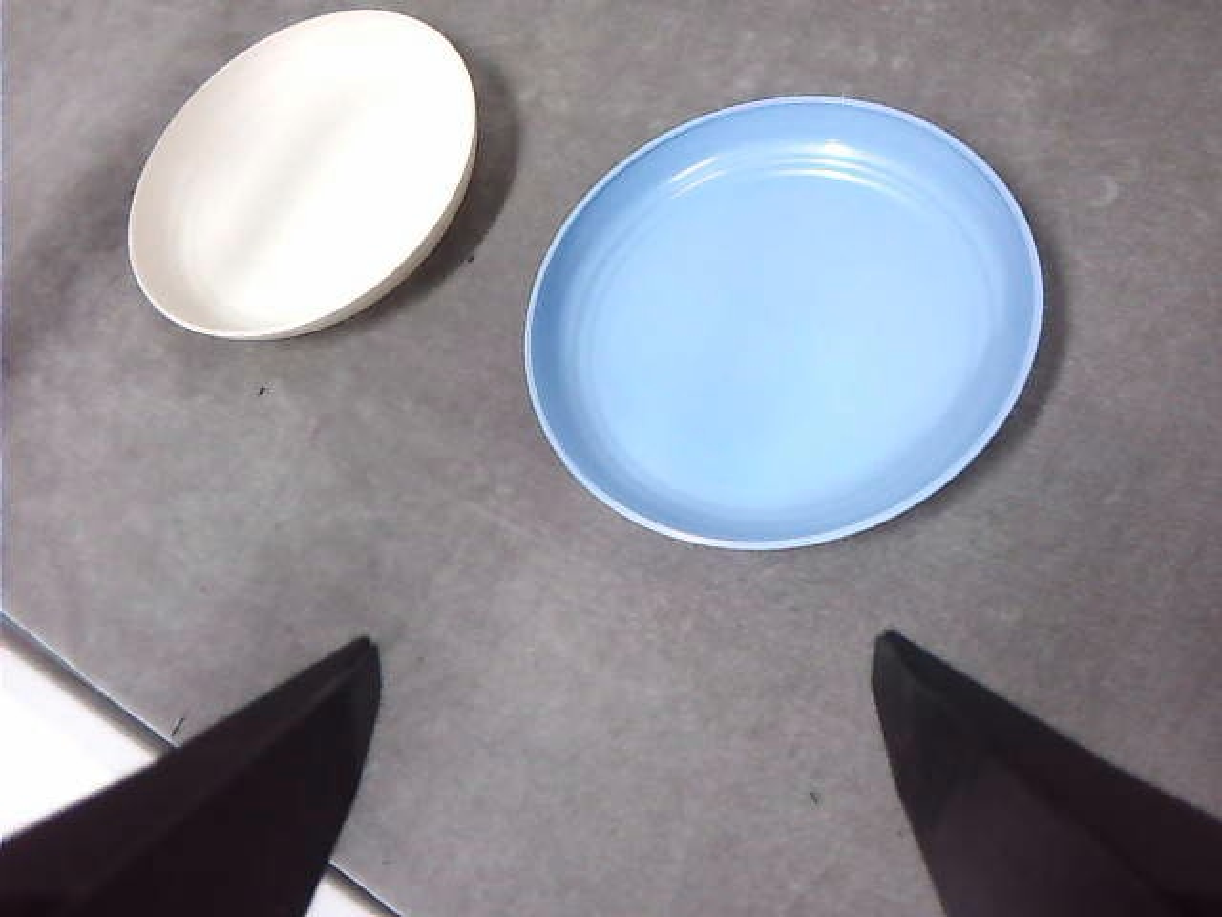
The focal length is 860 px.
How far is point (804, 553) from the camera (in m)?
0.326
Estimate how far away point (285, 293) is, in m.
0.432
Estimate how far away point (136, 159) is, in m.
0.522
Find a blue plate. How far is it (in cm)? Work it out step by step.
Location: (785, 319)
Endpoints: (528, 387), (1037, 259)
Apparent size = sqrt((1037 - 528)**2 + (387 - 259)**2) = 525 px
Physical size ~ 19.9 cm
Distance from the camera = focal length * physical size / apparent size = 860 * 19.9 / 525 = 32.6 cm
